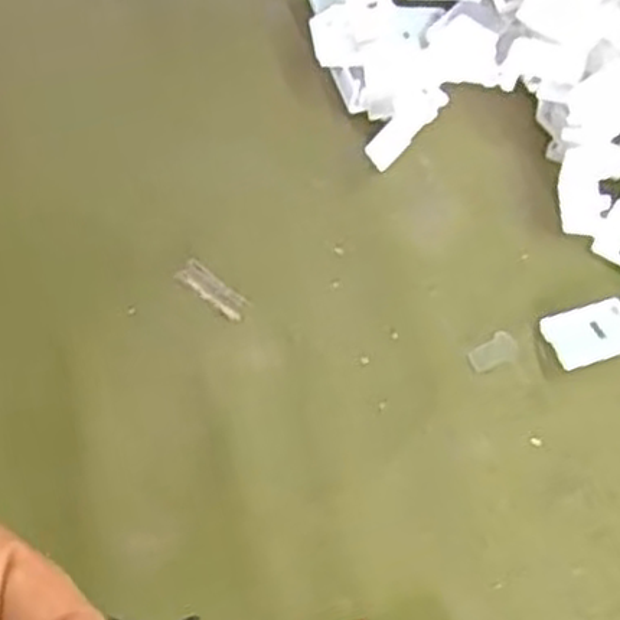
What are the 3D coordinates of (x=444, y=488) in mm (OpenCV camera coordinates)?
(39, 53, 305)

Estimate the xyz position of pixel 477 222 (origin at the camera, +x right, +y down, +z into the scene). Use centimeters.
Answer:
(5.6, -2.9, 34.3)

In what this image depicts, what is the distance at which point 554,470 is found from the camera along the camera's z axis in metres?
0.314

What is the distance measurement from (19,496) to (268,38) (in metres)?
0.185

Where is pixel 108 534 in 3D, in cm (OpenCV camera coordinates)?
(-5.8, 6.4, 28.4)

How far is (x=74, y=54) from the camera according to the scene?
0.349m

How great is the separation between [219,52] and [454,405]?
5.93 inches

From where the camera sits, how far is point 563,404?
0.324 m

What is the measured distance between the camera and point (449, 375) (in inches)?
12.60

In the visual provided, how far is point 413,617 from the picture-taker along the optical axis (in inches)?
11.40

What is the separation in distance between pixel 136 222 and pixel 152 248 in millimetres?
11

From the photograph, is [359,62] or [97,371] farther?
[359,62]

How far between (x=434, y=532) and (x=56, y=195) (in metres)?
0.160

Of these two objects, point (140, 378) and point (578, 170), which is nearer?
point (140, 378)

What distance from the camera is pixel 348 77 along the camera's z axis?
34.8 cm

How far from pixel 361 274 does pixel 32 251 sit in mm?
107

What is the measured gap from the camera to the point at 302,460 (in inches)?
11.80

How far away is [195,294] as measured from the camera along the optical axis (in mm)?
316

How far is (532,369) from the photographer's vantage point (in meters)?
0.327

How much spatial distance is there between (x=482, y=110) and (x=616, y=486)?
135 mm

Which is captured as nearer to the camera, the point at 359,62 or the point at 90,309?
the point at 90,309
